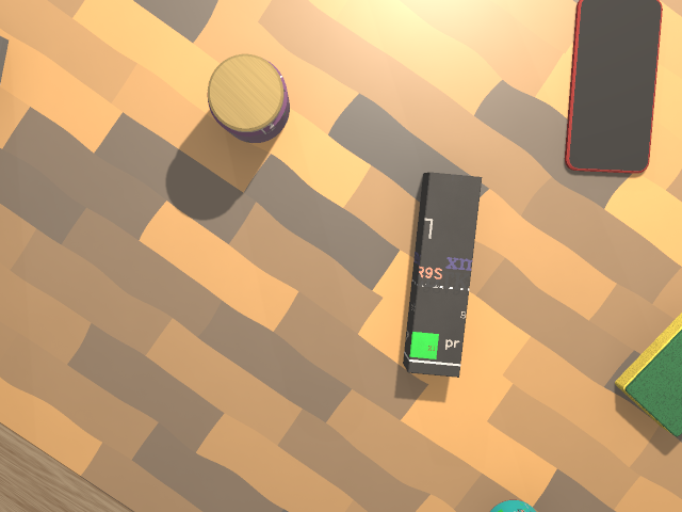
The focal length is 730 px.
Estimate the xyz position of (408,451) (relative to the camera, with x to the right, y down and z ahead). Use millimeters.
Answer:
(63, 184, 692)

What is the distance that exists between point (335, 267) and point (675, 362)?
0.314 m

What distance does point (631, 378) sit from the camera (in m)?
0.674

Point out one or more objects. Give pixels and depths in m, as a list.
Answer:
- box (441, 273): 0.641 m
- phone (613, 85): 0.662 m
- jar (248, 98): 0.552 m

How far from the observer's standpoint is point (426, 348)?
0.646m

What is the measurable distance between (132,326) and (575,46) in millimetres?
474

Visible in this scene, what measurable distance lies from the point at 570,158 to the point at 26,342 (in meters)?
0.527

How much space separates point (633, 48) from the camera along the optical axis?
660mm

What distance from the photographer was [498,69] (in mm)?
665

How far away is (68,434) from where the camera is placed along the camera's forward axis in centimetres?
67.6

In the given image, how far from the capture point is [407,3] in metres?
0.656

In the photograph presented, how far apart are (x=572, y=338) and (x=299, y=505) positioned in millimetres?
300

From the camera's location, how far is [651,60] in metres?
0.662

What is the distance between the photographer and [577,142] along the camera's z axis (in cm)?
66.5

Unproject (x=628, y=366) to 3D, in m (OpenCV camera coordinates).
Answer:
(0.267, 0.103, 0.694)
